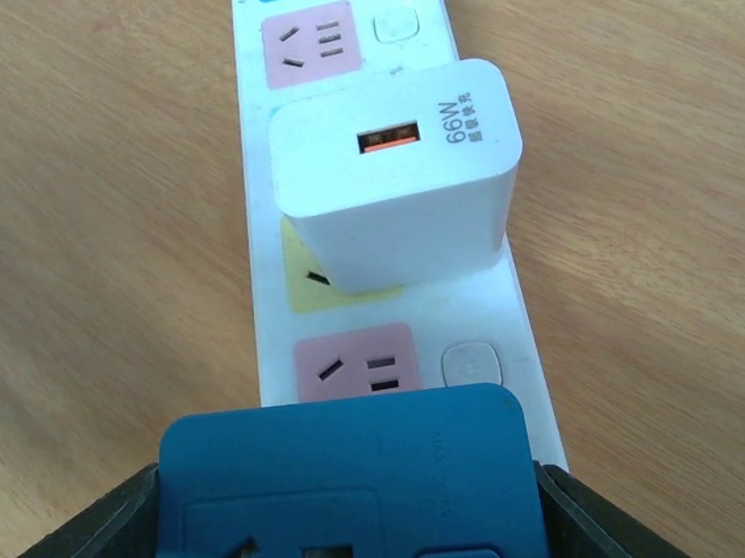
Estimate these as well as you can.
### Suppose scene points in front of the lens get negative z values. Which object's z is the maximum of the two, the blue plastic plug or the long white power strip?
The blue plastic plug

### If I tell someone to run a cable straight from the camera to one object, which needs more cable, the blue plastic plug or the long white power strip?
The long white power strip

